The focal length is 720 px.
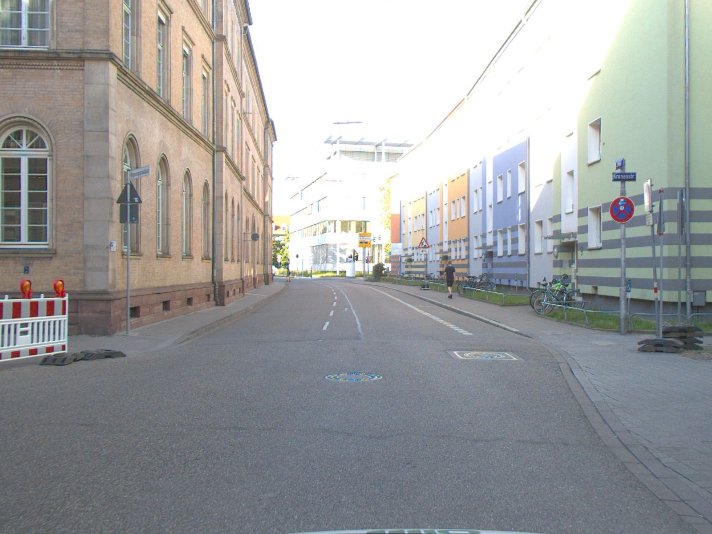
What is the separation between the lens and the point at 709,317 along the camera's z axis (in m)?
18.1

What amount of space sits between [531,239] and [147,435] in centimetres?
2693

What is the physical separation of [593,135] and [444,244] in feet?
105

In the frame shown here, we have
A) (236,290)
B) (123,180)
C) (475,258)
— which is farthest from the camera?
(475,258)

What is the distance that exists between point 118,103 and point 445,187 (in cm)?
4092

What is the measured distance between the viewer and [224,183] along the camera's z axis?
28.8 metres

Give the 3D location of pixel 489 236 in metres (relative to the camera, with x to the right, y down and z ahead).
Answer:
(7.69, -1.68, 41.05)

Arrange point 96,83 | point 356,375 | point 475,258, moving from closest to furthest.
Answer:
point 356,375 → point 96,83 → point 475,258

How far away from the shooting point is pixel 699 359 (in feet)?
39.9

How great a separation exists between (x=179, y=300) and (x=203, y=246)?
4525mm

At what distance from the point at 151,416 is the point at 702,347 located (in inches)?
429

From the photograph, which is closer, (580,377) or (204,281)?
(580,377)

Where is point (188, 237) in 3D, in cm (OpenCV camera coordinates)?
(-574, -95, 2481)

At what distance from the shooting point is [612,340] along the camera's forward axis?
15305 mm

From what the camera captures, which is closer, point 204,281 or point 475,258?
point 204,281

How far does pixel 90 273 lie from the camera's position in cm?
1607

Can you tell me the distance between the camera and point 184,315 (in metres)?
22.6

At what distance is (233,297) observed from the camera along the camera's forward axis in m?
32.3

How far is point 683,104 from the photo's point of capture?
59.5ft

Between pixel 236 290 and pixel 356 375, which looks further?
pixel 236 290

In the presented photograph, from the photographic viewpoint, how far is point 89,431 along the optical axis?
684cm

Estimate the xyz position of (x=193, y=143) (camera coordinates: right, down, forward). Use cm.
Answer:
(-558, -407, 2496)

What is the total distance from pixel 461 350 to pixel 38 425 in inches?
317
